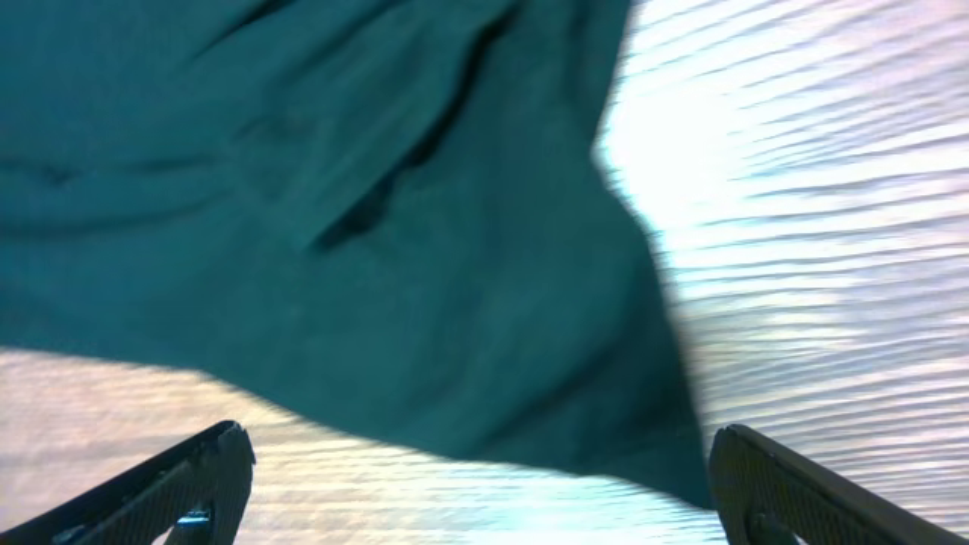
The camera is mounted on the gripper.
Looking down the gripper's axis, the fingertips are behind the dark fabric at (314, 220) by 0.13 meters.
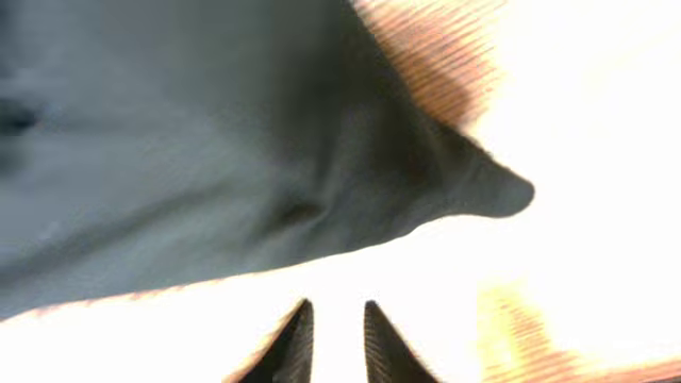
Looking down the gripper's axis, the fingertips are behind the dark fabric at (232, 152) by 0.07 meters.
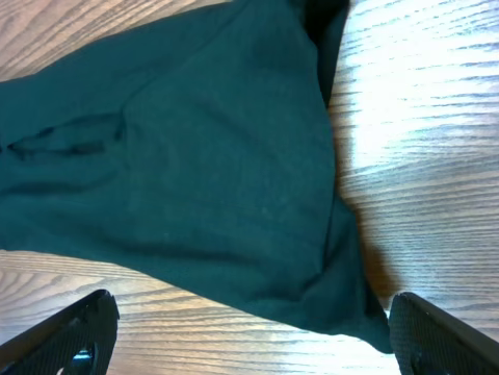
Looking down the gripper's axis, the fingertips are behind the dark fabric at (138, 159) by 0.21 meters.
